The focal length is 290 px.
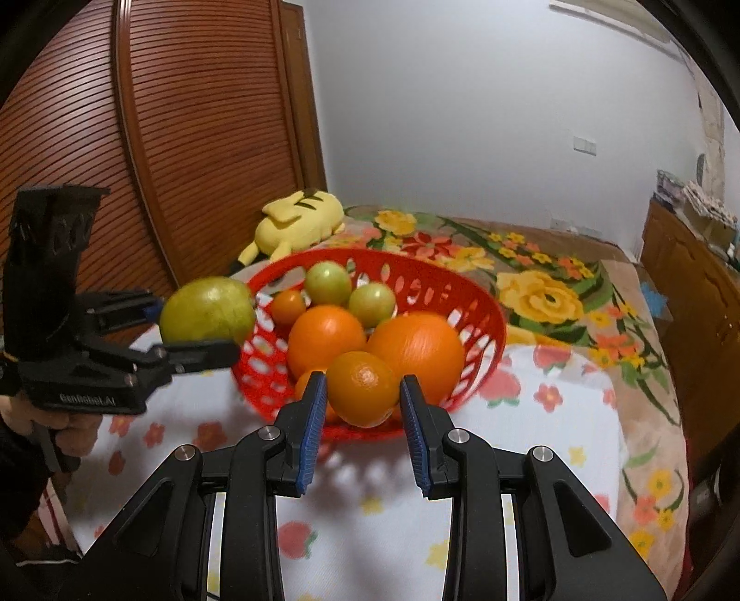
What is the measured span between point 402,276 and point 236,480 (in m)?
0.294

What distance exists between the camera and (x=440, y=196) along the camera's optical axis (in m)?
1.911

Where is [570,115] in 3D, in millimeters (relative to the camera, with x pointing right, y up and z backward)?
(1291, 1181, -1102)

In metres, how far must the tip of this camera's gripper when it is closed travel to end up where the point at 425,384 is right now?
0.067

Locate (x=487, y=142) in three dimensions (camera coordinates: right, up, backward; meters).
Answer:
(0.814, 1.067, -1.508)

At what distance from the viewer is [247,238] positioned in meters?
1.015

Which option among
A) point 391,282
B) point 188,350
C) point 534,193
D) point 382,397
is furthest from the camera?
point 534,193

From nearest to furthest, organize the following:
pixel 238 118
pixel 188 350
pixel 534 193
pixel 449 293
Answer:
pixel 188 350 → pixel 449 293 → pixel 238 118 → pixel 534 193

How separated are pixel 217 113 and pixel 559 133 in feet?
6.090

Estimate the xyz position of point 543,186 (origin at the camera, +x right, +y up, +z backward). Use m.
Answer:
(1.205, 0.801, -1.498)

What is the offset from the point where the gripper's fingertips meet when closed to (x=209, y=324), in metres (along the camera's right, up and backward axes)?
(-0.090, 0.026, -0.019)

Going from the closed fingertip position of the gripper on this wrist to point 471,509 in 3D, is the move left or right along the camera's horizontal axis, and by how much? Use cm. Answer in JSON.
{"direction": "right", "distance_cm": 2.3}

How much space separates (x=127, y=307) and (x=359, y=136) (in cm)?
213.5

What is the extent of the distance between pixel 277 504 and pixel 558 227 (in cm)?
215.2

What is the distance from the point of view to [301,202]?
105.6 centimetres

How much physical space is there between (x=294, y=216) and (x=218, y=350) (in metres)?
0.915

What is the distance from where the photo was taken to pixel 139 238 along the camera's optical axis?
25.25 inches

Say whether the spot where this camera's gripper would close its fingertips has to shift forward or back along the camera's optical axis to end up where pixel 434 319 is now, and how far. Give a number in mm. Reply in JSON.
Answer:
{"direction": "forward", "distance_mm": 76}

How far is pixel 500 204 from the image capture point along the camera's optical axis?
1.737 m

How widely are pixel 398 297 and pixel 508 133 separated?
1771 mm

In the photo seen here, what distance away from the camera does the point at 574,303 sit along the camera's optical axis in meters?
0.733

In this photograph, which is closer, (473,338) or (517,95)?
(473,338)

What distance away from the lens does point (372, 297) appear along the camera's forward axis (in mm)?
296

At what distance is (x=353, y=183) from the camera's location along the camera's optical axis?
2149 mm

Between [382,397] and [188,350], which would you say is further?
[188,350]

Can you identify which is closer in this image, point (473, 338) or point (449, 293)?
point (473, 338)

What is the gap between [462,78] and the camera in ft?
4.232
